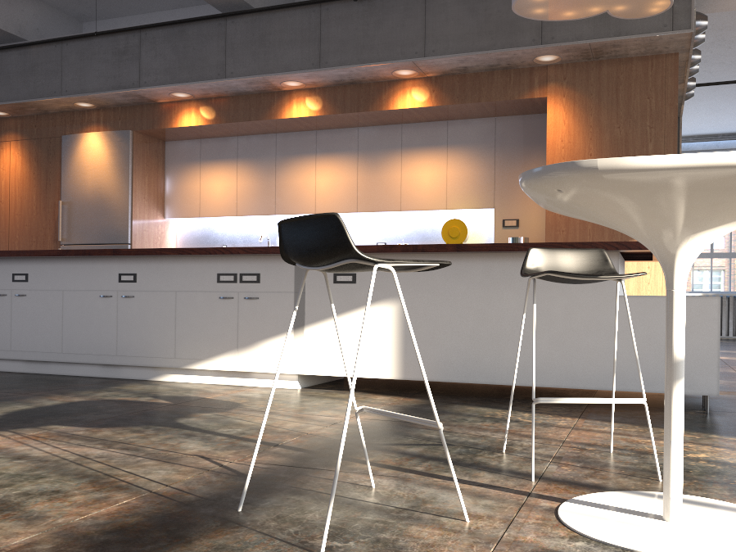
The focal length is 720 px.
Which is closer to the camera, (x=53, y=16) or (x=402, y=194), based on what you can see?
(x=402, y=194)

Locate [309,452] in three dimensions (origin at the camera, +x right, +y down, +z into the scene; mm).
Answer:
(-233, 701, 2865)

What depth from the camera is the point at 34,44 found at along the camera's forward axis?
25.8 feet

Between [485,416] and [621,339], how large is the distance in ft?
3.19

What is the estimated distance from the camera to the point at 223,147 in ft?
27.2

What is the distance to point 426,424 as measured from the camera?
201cm

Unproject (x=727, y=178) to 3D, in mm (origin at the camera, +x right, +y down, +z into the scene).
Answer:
(815, -222, 1629)

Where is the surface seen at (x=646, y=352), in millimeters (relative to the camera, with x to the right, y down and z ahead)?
(1586, 436, 4071)

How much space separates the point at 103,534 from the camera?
1.85 m

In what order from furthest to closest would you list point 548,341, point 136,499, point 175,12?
1. point 175,12
2. point 548,341
3. point 136,499

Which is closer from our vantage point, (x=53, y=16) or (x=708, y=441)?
(x=708, y=441)

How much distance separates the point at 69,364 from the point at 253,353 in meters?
1.66

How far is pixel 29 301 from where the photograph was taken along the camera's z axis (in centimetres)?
576

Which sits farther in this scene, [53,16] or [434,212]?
[53,16]

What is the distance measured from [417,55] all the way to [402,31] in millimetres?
262

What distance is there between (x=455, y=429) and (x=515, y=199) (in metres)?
4.05

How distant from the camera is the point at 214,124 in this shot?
770 centimetres

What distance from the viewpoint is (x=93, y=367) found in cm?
558

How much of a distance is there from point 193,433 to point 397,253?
6.10ft

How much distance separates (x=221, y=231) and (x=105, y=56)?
7.21 ft

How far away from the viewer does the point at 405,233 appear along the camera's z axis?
7.70 metres

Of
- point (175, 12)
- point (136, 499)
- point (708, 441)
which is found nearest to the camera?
point (136, 499)

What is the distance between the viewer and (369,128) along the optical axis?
764 centimetres
